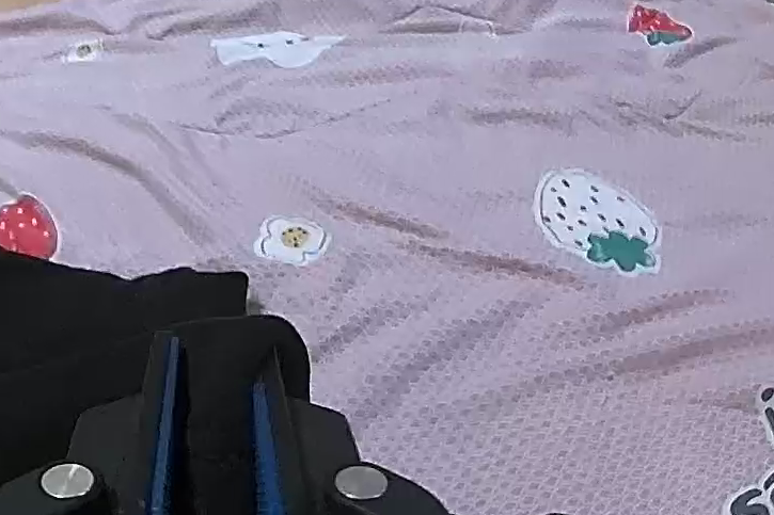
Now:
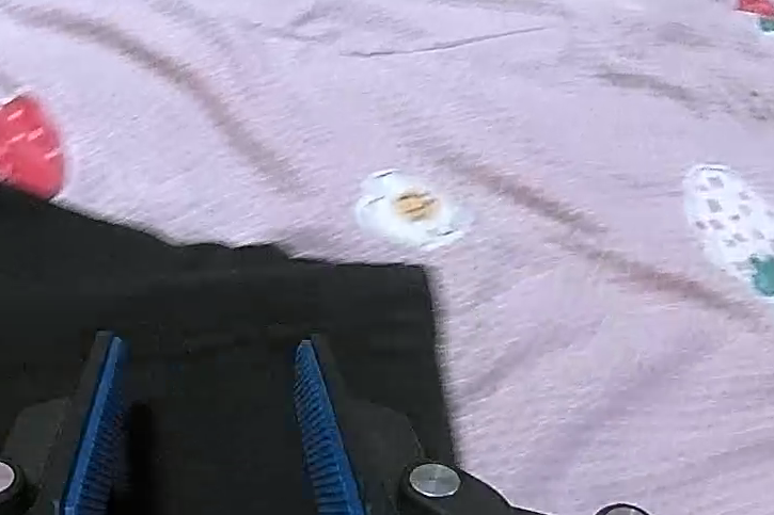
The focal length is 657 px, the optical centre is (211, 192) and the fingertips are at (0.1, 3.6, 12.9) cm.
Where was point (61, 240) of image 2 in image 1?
[58, 288]
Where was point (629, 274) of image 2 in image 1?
[466, 262]
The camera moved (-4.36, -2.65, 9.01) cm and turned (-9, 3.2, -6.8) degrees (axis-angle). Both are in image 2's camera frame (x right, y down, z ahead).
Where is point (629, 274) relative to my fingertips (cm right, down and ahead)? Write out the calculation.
Same point in image 1: (466, 262)
Lens distortion: too large to triangulate
Depth by eye ≈ 17.8 cm
Right of the camera ≈ 13.4 cm
Down from the camera ≈ 2.6 cm
From the fingertips = (right, down, depth) − fingertips = (13.4, 2.6, 17.8) − (0.1, 3.6, 12.9) = (13.3, -1.0, 4.9) cm
Would the fingertips close on that exact spot? no
